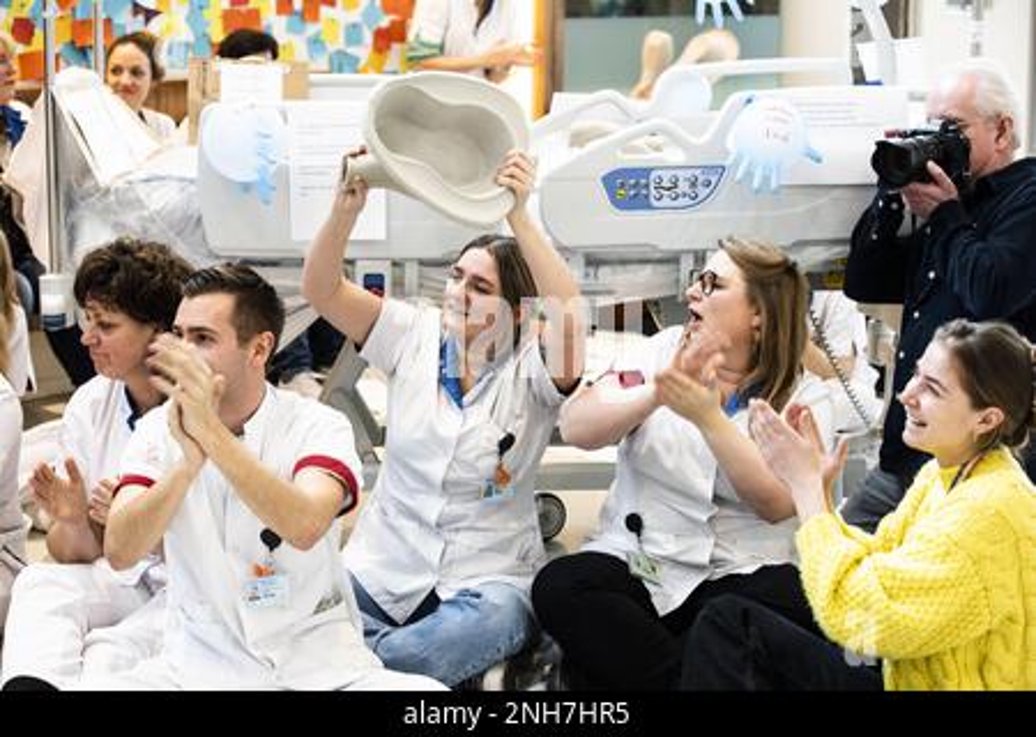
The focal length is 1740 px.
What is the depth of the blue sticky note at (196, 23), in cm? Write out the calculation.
Edge pixels: (197, 2), (198, 38)
True size ~ 14.6 cm
Size in pixels = sqrt((198 - 197)**2 + (38 - 2)**2) = 36 px
Depth = focal length * true size / size in pixels = 1740 * 14.6 / 36 = 705.7 cm
